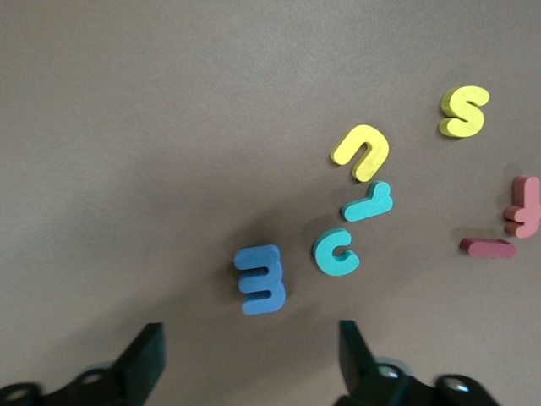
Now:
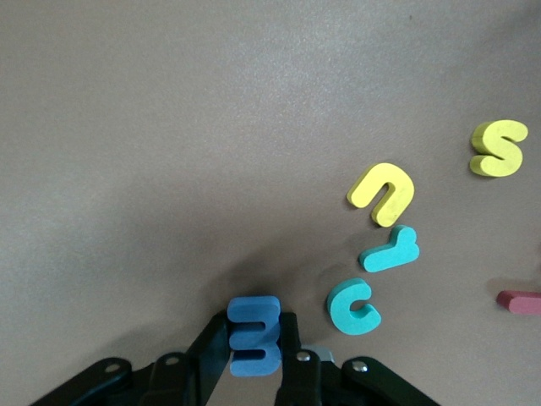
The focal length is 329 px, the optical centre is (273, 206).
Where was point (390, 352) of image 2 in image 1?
[367, 291]
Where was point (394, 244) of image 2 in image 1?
[371, 197]
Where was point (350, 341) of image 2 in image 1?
[333, 281]
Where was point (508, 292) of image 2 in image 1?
[469, 239]
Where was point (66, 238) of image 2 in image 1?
[82, 194]
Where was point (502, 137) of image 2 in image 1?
[467, 101]
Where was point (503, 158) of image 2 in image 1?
[467, 120]
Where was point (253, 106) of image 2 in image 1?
[246, 74]
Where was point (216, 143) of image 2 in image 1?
[214, 107]
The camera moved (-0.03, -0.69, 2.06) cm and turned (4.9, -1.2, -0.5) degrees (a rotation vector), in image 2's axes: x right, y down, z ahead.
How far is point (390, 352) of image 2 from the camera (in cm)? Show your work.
Match in image 1: (367, 291)
Lens distortion: small
Corrected for the turn = (367, 291) rotated by (-4.9, 1.2, 0.5) degrees = (376, 323)
Parallax in y = 323 - 352 = -29 px
Pixels from centre = 323 - 206 = 117 px
Depth = (focal length * move down - pixels from centre * move ahead) / parallax = (329 * (-0.69) - 117 * 2.06) / (-29) = (-227.01 - 241.02) / (-29) = -468.03 / (-29) = 16.1 cm
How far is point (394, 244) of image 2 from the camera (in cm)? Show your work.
Match in image 1: (371, 197)
Lens distortion: small
Corrected for the turn = (371, 197) rotated by (-4.9, 1.2, 0.5) degrees = (379, 226)
Parallax in y = 226 - 244 = -18 px
Pixels from centre = 226 - 206 = 20 px
Depth = (focal length * move down - pixels from centre * move ahead) / parallax = (329 * (-0.69) - 20 * 2.06) / (-18) = (-227.01 - 41.2) / (-18) = -268.21 / (-18) = 14.9 cm
